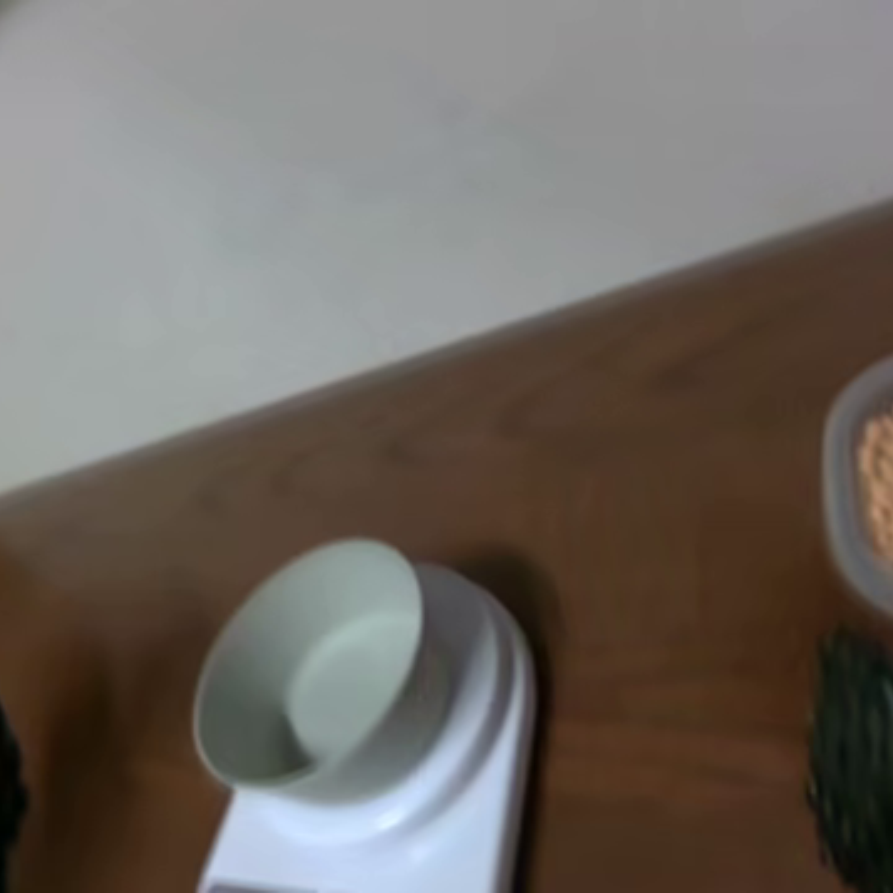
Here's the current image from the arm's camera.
The scale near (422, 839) — how far ahead of the fingertips along the approach axis?
=> 0.158 meters
Vertically, in the tool's frame, how far is it from the tool tip's line to the scale?
=> down: 0.212 meters
I need to line up with the scale. How far sideways?
=> right: 0.013 meters
